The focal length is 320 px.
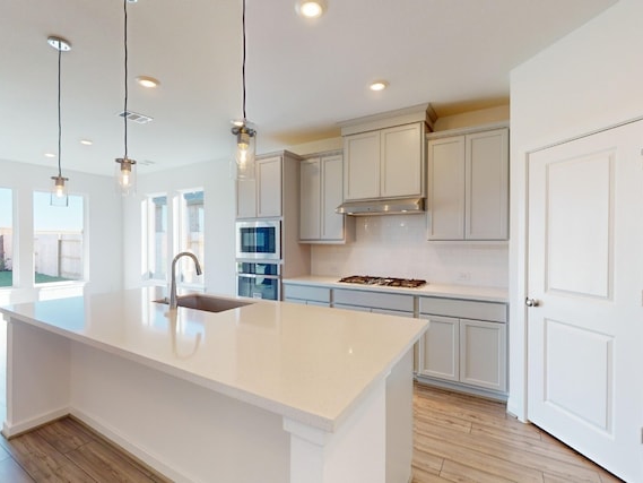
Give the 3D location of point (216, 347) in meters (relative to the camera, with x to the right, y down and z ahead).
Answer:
(-0.44, 0.44, 1.35)

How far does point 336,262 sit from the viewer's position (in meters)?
4.24

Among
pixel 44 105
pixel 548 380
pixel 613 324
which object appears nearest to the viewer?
pixel 613 324

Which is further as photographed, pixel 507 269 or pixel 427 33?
pixel 507 269

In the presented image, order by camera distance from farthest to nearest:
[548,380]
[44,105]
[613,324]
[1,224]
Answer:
[1,224], [44,105], [548,380], [613,324]

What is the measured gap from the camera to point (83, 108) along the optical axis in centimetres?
323

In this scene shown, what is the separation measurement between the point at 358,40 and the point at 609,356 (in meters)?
2.54

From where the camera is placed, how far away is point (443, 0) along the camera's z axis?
6.00ft

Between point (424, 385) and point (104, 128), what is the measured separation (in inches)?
180

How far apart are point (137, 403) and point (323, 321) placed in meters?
1.29

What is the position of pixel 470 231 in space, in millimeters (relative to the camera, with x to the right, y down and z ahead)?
(1417, -96, 3097)

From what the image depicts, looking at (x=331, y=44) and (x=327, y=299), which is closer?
(x=331, y=44)

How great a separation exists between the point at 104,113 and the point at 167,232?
305 cm

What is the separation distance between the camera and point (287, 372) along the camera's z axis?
3.65 feet

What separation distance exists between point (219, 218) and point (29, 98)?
2748 mm

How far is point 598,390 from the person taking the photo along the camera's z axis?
6.66 feet

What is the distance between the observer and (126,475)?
1.87 m

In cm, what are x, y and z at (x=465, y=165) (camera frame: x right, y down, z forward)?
(136, -72, 309)

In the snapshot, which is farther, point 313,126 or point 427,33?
point 313,126

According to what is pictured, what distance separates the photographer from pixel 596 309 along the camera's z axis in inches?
80.1

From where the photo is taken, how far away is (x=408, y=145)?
10.8 feet

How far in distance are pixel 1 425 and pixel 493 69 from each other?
181 inches

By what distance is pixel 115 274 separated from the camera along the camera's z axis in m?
6.72
